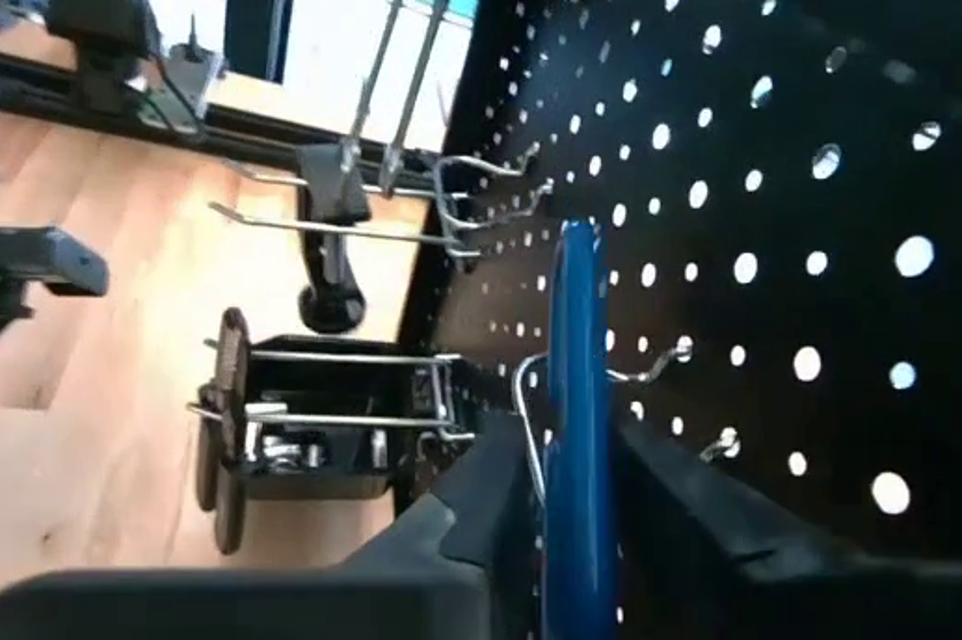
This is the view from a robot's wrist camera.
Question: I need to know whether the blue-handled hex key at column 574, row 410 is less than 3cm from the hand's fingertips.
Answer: Yes.

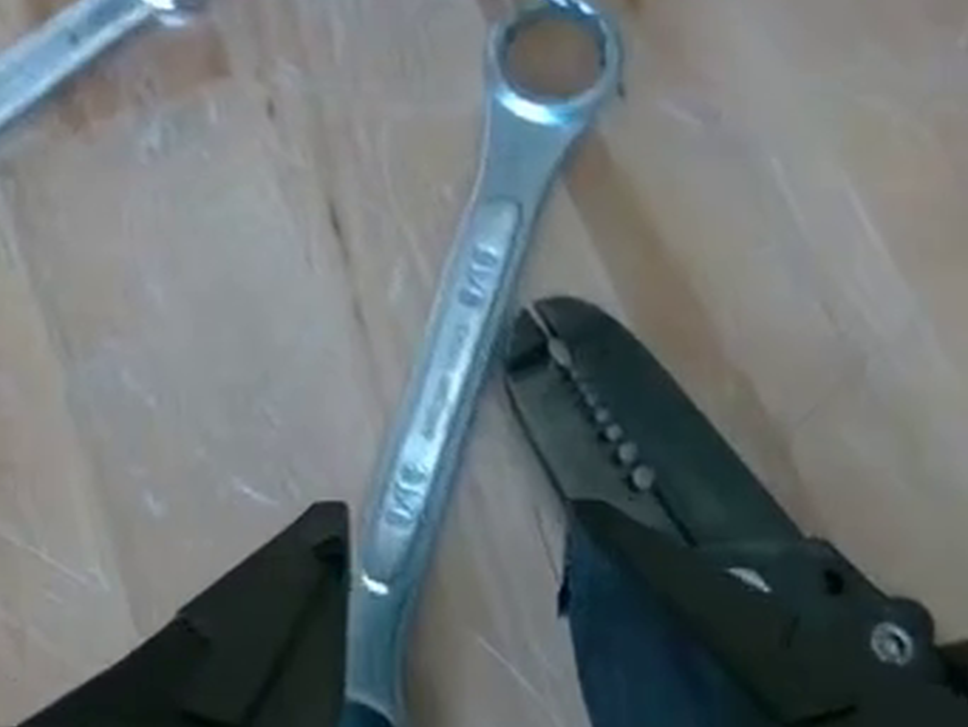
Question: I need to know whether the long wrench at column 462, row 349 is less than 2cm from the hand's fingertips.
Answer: No.

